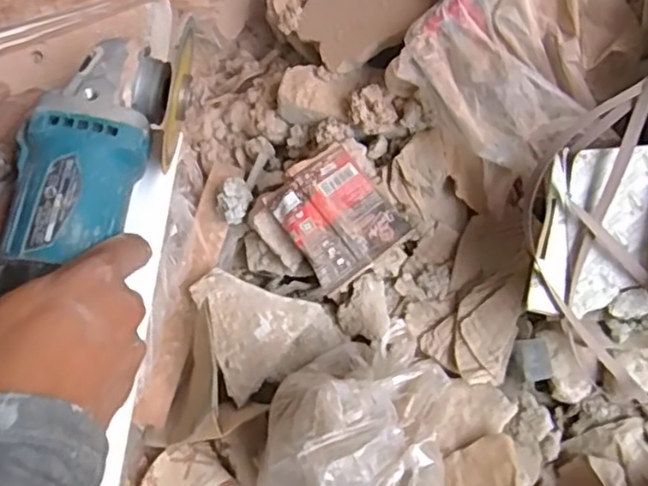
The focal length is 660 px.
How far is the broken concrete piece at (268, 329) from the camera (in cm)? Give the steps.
Endpoints: (225, 389), (335, 319)
True size ≈ 11.2 cm
Size in the image = √((335 − 225)² + (389 − 319)²) = 130 px
Distance = focal length × true size ÷ size in the image = 660 × 11.2 ÷ 130 = 56.9 cm
